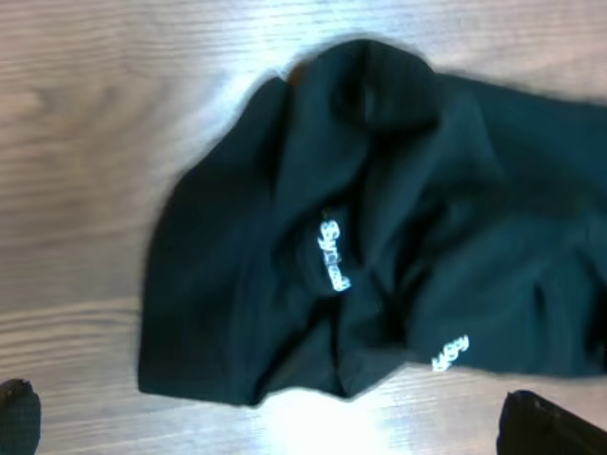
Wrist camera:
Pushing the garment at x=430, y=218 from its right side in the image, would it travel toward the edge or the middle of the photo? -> the middle
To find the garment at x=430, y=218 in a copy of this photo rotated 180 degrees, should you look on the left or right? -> left
